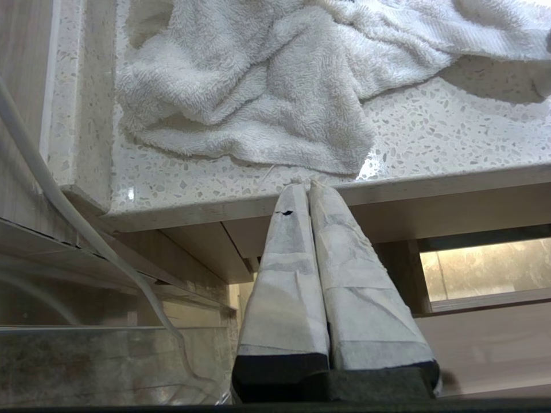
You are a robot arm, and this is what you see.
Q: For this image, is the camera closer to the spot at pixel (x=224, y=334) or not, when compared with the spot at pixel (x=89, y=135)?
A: No.
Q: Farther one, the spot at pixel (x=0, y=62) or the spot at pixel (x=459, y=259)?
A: spot at pixel (x=459, y=259)
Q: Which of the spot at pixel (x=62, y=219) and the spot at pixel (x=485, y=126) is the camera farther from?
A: spot at pixel (x=485, y=126)
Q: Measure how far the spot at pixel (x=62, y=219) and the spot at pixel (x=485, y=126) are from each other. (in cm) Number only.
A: 24.1
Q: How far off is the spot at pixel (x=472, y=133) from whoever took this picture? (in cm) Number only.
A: 22.0
